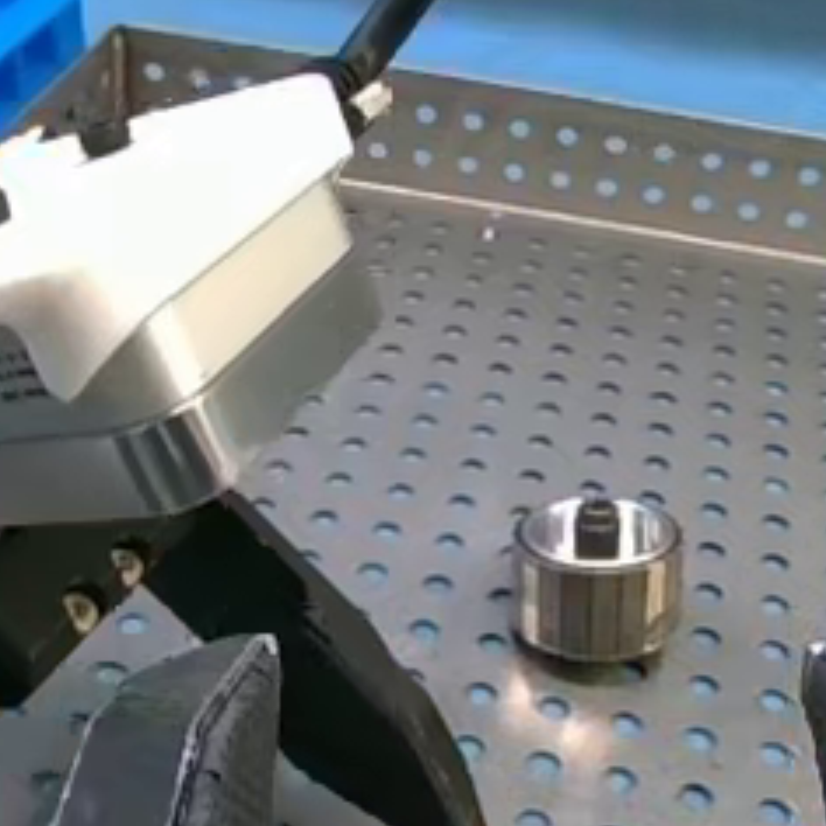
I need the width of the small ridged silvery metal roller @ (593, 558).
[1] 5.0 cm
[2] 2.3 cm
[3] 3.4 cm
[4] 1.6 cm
3

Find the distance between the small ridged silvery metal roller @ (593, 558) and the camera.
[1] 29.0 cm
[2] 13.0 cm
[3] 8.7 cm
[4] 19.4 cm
1

